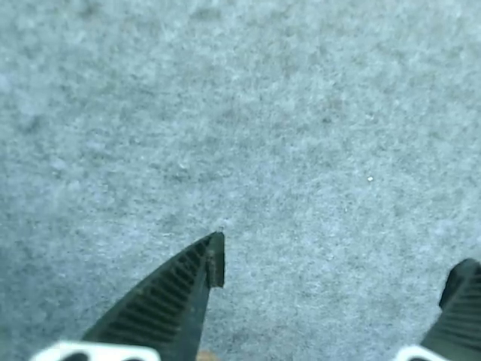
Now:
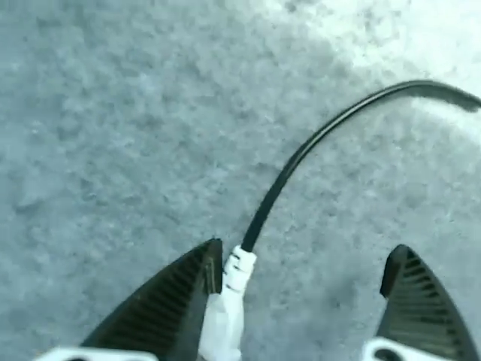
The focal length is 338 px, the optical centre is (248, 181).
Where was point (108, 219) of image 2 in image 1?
[97, 115]
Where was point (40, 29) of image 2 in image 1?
out of view
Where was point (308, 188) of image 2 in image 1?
[257, 16]
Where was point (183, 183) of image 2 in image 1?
[143, 56]
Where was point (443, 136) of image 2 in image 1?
out of view
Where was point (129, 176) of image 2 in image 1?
[96, 69]
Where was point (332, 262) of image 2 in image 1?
[312, 80]
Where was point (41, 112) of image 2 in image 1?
[6, 43]
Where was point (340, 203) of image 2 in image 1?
[294, 19]
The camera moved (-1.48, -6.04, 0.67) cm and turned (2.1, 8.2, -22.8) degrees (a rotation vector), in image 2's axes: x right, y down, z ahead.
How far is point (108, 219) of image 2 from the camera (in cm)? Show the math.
Match in image 1: (97, 115)
Lens distortion: small
Without the rotation = (97, 115) rotated by (-2.1, -8.2, 22.8) degrees = (76, 57)
Disparity in y = 57 − 219 = -162 px
Pixels from centre = 57 − 181 = -124 px
Depth = (focal length × move down − pixels from centre × move ahead) ÷ disparity = (338 × (-6.04) − (-124) × 0.67) ÷ (-162) = (-2041.52 − (-83.08)) ÷ (-162) = -1958.44 ÷ (-162) = 12.1 cm
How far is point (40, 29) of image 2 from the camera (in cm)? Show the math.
Match in image 1: out of view, so can't triangulate
Depth ≈ 10.7 cm
